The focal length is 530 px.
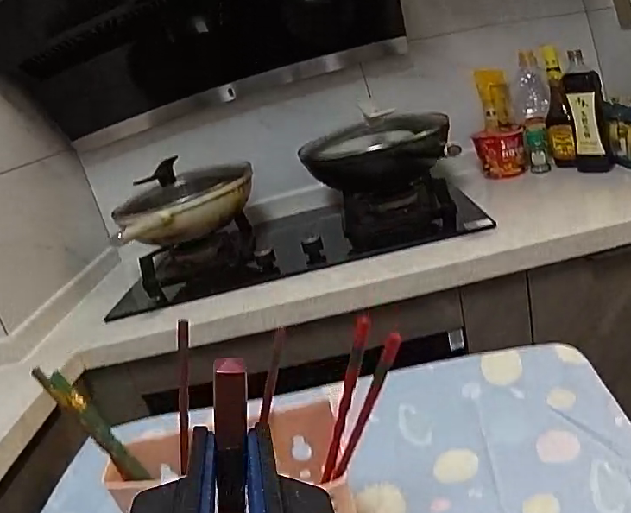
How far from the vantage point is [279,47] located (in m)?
1.181

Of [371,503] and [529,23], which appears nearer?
[371,503]

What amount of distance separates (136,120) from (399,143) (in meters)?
0.694

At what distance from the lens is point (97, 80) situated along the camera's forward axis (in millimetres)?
1157

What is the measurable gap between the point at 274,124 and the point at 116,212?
469mm

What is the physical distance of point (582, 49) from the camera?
1.239 meters

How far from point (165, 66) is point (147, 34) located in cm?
9.4

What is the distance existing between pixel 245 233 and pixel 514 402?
31.95 inches

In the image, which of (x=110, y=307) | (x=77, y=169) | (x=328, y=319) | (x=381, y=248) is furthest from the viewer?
(x=77, y=169)

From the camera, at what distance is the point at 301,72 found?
4.076ft

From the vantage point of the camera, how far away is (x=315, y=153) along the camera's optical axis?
105.1 centimetres

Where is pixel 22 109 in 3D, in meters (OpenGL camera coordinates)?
(-0.685, 0.373, -1.116)

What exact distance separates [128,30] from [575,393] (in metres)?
1.094

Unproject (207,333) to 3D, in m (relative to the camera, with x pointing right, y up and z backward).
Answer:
(-0.176, -0.126, -0.861)

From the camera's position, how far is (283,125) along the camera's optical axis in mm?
1333

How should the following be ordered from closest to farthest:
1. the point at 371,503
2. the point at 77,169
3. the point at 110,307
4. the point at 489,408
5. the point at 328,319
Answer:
the point at 371,503
the point at 489,408
the point at 328,319
the point at 110,307
the point at 77,169

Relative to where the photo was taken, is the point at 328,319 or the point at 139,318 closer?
the point at 328,319

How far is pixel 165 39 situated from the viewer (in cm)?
111.7

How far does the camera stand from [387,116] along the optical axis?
3.529ft

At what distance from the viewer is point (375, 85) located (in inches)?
51.06

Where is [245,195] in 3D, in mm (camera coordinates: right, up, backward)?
(-145, 129, -1118)

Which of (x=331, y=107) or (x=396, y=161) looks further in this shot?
(x=331, y=107)

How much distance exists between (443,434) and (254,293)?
46.9 centimetres
